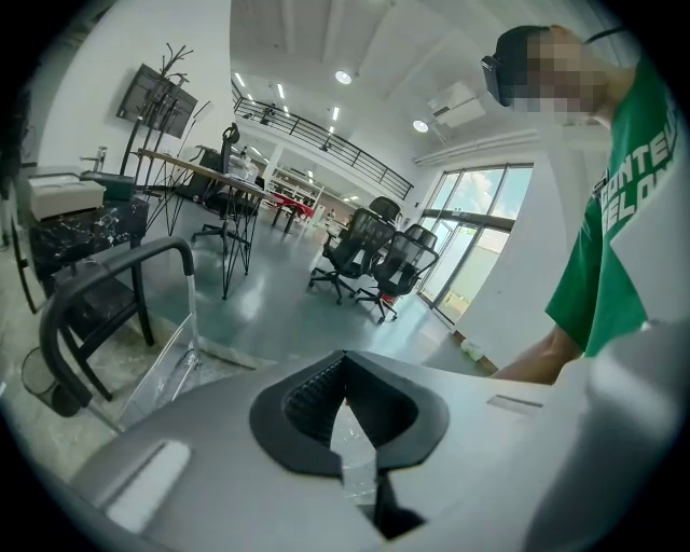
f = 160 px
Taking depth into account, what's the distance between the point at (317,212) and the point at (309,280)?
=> It's about 4.49 meters.
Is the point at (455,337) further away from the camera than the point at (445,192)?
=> No.
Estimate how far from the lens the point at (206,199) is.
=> The depth is 1.23 meters.
